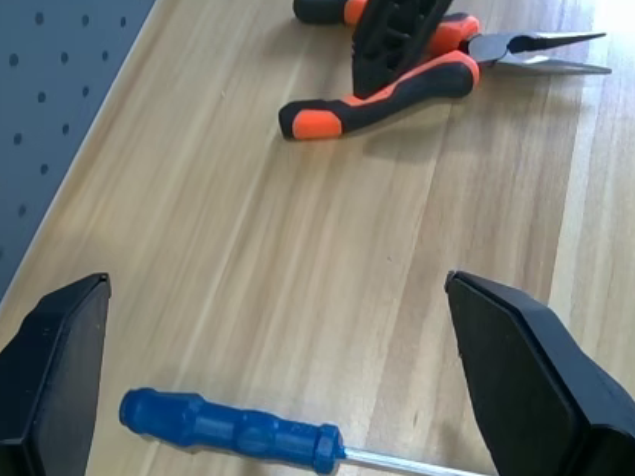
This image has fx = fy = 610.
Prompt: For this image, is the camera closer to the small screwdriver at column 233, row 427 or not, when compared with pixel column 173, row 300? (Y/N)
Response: Y.

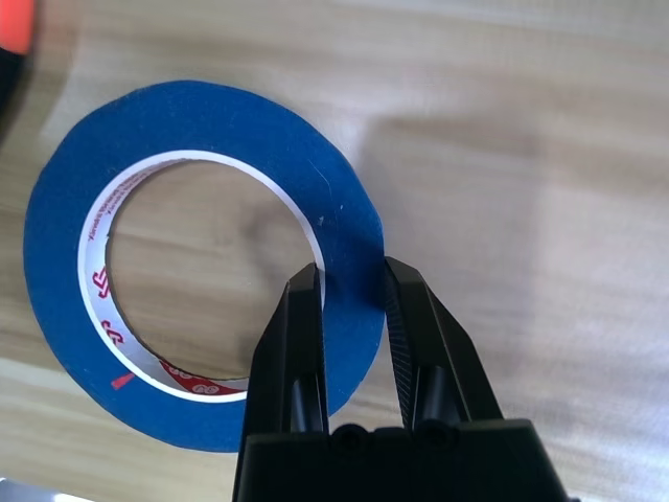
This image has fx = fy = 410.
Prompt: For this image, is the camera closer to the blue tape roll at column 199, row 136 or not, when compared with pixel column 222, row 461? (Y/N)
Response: Y.

